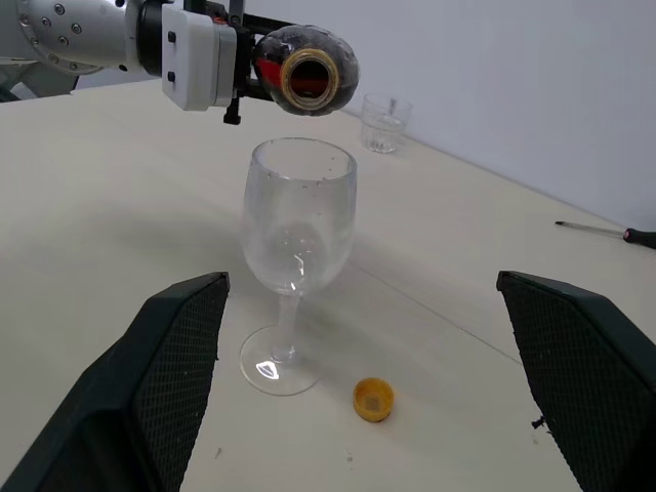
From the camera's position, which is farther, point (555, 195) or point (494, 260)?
point (555, 195)

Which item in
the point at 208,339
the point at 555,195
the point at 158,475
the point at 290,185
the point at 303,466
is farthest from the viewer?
the point at 555,195

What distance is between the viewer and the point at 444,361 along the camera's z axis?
35.0 cm

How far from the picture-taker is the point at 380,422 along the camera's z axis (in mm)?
296

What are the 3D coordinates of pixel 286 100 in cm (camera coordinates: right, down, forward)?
(-2.0, -8.2, 23.2)

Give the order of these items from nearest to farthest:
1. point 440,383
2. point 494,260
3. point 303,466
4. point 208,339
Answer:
point 208,339, point 303,466, point 440,383, point 494,260

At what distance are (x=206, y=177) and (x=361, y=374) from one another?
321mm

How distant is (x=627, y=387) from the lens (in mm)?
61

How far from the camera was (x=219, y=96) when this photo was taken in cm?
25.3

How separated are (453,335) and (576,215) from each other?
37.9 centimetres

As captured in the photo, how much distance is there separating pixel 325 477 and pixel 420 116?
0.610 m

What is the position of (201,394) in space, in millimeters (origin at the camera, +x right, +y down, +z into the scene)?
(-25, 31, 84)

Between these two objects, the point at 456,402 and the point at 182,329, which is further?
the point at 456,402

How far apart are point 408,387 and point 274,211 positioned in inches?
7.71

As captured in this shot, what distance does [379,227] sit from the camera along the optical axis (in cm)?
49.8

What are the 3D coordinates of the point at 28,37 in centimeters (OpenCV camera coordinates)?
(-18.2, -12.9, 25.2)

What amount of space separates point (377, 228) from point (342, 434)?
266 mm

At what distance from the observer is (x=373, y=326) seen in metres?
0.369

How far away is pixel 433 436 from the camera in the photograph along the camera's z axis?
293 millimetres

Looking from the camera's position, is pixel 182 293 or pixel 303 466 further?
pixel 303 466

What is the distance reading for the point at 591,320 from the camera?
0.070m

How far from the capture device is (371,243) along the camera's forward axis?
1.542 feet

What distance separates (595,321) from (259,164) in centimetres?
16.4
